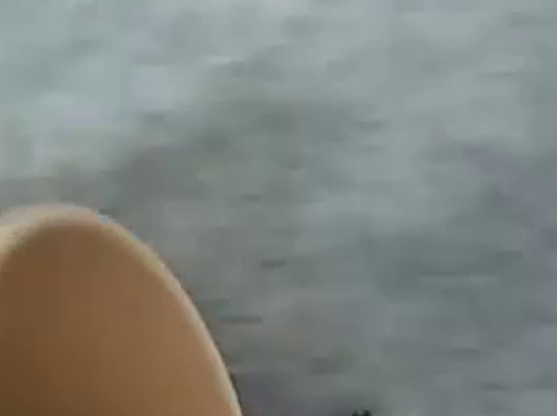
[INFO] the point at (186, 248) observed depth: 162 mm
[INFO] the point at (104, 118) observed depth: 168 mm
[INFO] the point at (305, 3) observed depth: 164 mm
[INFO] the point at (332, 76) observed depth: 161 mm
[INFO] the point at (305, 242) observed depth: 158 mm
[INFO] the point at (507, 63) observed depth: 156 mm
